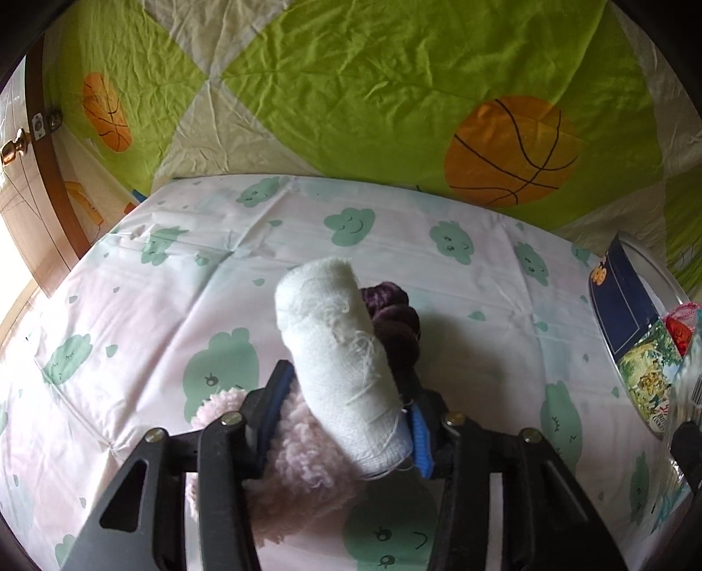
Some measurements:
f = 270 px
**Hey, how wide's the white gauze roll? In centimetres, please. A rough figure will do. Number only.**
3

